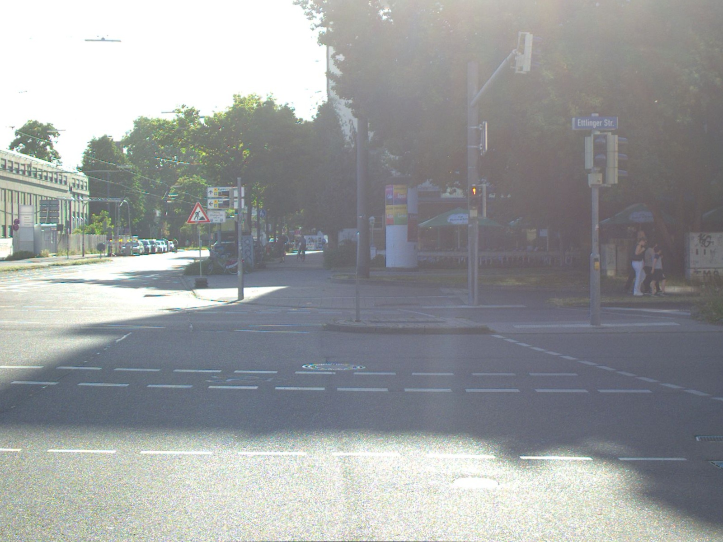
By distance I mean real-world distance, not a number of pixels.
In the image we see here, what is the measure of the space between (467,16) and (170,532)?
39.7 m

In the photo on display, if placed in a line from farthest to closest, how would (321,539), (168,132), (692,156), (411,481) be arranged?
(168,132)
(692,156)
(411,481)
(321,539)

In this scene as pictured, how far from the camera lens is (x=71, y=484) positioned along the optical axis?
9.88 m

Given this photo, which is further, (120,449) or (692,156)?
(692,156)

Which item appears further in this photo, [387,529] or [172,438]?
[172,438]

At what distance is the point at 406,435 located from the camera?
501 inches

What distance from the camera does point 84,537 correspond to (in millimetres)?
8231

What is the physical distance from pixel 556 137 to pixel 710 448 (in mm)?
33110

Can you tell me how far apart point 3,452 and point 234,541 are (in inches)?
145

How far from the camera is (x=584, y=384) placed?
679 inches

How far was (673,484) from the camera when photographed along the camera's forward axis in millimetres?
10338

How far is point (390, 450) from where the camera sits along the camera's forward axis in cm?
1180

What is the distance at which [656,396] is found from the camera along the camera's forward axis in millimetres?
16067

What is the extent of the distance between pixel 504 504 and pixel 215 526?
1997mm

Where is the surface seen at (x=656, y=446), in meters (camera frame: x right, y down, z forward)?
(2.33, 1.38, 12.28)

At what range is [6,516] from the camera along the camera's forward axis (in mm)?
8771

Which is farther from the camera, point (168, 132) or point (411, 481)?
point (168, 132)

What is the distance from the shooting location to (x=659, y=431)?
1332cm

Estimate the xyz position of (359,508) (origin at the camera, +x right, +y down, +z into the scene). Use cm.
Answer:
(-1, 140, 917)

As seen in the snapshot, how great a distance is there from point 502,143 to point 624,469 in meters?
34.3

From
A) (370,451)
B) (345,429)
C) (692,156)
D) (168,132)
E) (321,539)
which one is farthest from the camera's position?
(168,132)

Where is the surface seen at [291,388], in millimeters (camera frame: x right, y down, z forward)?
(-746, 1239, 16487)

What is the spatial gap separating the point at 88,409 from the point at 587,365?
7522 mm
